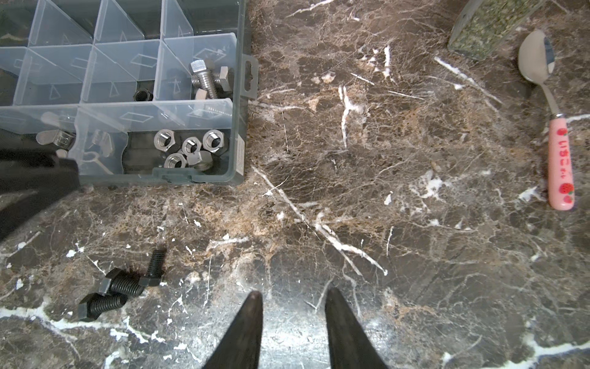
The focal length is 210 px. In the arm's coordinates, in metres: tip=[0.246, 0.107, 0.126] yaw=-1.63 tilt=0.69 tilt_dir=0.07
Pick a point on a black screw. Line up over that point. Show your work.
Black screw: pixel (150, 279)
Where the gripper would land: (305, 262)
Gap right in the image ≈ -0.150 m
Gap up in the image ≈ -0.013 m
Image right, in the arm's axes = (cos(yaw), sin(yaw)) = (cos(-1.63), sin(-1.63)) = (-0.059, -0.998)
Image up, in the arm's axes = (-sin(yaw), cos(yaw)) = (0.998, -0.059)
Move = gap right · image right + gap up · image up = -0.150 · (-0.059, -0.998) + (-0.013) · (0.998, -0.059) = (-0.004, 0.150) m
Goal = tip + move = (0.246, 0.107) + (-0.004, 0.150) = (0.242, 0.257) m
Distance to move = √((-0.004)² + 0.150²) = 0.150 m
Lined up before the move (within 0.02 m)? 0.150 ≥ 0.02, so no
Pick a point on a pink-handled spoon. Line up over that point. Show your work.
Pink-handled spoon: pixel (535, 53)
Where the gripper would land: (305, 262)
Gap right in the image ≈ 0.250 m
Gap up in the image ≈ 0.200 m
Image right, in the arm's axes = (cos(yaw), sin(yaw)) = (cos(-1.63), sin(-1.63)) = (-0.059, -0.998)
Image up, in the arm's axes = (-sin(yaw), cos(yaw)) = (0.998, -0.059)
Move = gap right · image right + gap up · image up = 0.250 · (-0.059, -0.998) + 0.200 · (0.998, -0.059) = (0.185, -0.261) m
Goal = tip + move = (0.246, 0.107) + (0.185, -0.261) = (0.431, -0.154) m
Distance to move = √(0.185² + (-0.261)²) = 0.320 m
Lined up before the move (within 0.02 m)? 0.320 ≥ 0.02, so no
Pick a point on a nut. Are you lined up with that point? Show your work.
Nut: pixel (167, 139)
Where the gripper would land: (305, 262)
Gap right in the image ≈ -0.159 m
Gap up in the image ≈ 0.129 m
Image right, in the arm's axes = (cos(yaw), sin(yaw)) = (cos(-1.63), sin(-1.63)) = (-0.059, -0.998)
Image up, in the arm's axes = (-sin(yaw), cos(yaw)) = (0.998, -0.059)
Move = gap right · image right + gap up · image up = -0.159 · (-0.059, -0.998) + 0.129 · (0.998, -0.059) = (0.138, 0.151) m
Goal = tip + move = (0.246, 0.107) + (0.138, 0.151) = (0.384, 0.258) m
Distance to move = √(0.138² + 0.151²) = 0.205 m
Lined up (within 0.02 m)? 0.205 ≥ 0.02, so no
